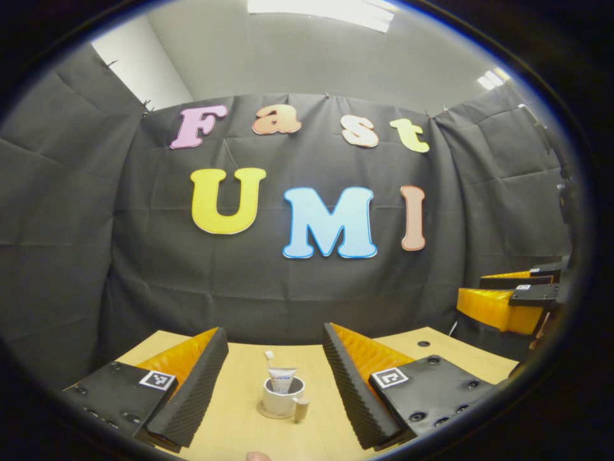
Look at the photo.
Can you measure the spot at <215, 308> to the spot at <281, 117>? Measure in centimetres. 110.0 cm
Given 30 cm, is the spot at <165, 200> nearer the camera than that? No
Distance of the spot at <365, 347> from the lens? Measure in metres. 0.100 m
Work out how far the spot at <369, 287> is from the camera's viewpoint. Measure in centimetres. 79.4 cm
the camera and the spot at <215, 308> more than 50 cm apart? Yes
